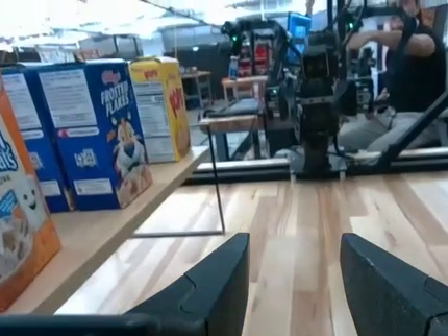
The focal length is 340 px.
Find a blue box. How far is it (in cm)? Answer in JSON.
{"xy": [20, 78], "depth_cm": 25.5}
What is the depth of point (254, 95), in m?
2.28
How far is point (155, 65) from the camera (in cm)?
38.5
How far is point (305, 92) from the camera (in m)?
0.57
